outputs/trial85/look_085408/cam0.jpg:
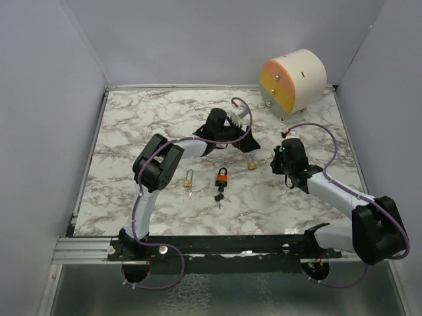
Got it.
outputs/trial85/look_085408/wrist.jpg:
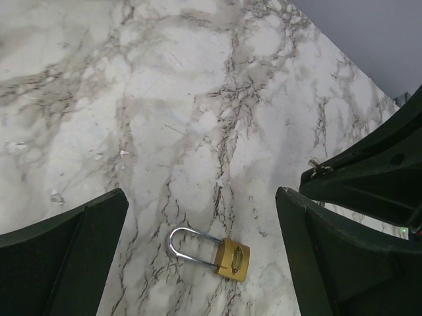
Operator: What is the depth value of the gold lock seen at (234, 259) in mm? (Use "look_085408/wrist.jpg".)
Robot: 213
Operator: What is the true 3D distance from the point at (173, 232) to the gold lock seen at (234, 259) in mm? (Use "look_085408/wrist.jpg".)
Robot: 56
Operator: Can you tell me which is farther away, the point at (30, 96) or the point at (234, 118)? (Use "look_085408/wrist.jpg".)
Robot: point at (234, 118)
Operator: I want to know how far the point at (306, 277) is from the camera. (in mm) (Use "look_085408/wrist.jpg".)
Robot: 106
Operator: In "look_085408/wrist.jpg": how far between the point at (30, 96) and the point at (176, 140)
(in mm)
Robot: 116
